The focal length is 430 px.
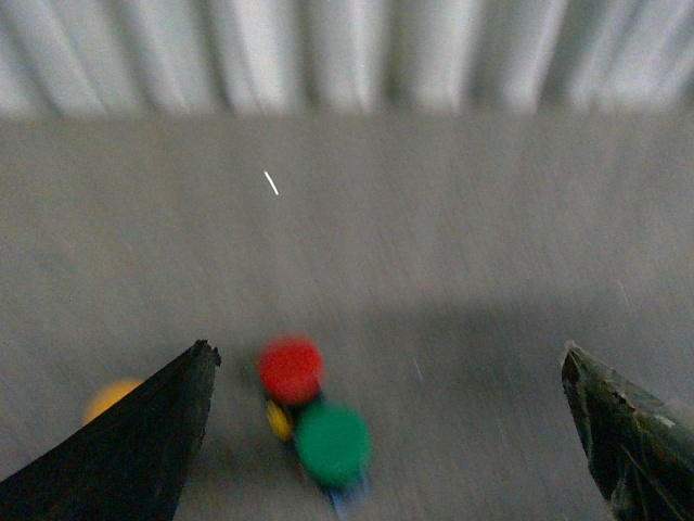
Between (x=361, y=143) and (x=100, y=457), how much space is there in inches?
22.75

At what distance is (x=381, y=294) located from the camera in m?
0.39

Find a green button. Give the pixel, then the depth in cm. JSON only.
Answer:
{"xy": [331, 443], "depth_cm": 21.4}

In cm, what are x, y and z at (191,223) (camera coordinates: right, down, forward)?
(-17.1, -4.8, 47.5)

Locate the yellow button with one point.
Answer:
[107, 398]

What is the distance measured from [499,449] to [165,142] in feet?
1.86

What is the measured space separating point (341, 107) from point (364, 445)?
0.53 meters

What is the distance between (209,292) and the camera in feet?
1.31

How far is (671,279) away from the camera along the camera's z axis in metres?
0.40

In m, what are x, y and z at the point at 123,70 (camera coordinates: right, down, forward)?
(-0.315, -0.277, 0.604)

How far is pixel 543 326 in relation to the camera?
35.9cm

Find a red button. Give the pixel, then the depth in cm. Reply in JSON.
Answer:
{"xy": [288, 369], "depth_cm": 25.2}

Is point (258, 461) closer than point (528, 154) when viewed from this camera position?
Yes

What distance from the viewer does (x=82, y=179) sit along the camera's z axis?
54.2cm

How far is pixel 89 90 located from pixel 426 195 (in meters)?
0.51

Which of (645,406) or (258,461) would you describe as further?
(258,461)

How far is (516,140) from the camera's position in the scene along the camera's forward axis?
61.1 cm

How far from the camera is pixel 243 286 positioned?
40.6 centimetres

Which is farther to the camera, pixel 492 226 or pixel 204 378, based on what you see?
pixel 492 226

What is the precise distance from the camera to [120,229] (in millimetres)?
470
